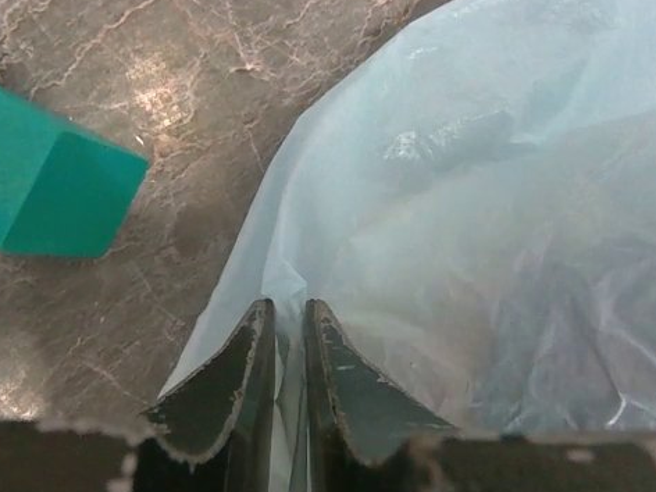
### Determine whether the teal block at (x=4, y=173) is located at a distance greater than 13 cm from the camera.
no

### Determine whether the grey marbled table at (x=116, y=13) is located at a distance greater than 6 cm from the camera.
yes

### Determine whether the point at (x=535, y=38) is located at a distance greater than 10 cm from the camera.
yes

